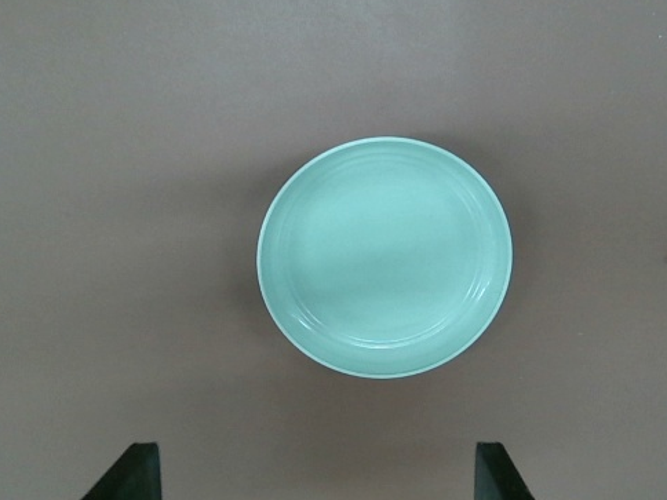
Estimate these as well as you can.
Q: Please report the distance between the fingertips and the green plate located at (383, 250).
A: 278 mm
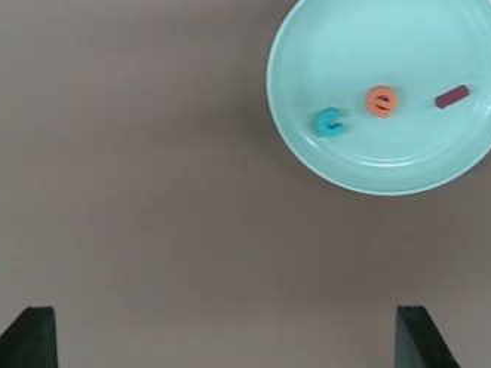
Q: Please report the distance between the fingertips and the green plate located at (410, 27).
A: 346 mm
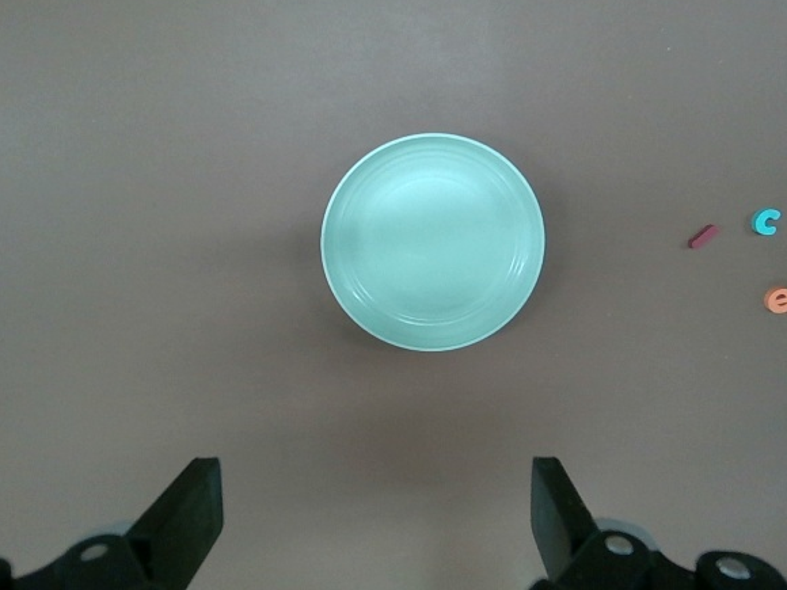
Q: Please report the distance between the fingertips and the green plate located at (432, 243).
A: 335 mm
